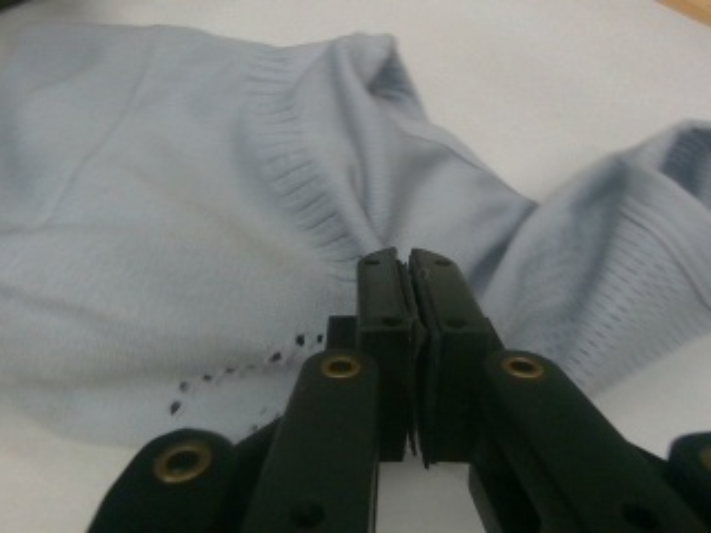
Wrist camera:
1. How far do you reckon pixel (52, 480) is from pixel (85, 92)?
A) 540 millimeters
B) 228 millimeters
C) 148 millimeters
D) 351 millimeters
C
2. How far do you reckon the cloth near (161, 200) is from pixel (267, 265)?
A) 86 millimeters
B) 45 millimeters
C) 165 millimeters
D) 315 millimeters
B
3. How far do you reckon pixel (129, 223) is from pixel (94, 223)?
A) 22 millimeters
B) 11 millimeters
B
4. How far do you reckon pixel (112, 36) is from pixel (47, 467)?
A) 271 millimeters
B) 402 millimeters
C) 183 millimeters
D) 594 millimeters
C
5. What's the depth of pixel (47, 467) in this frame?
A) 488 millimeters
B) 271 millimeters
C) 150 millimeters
C
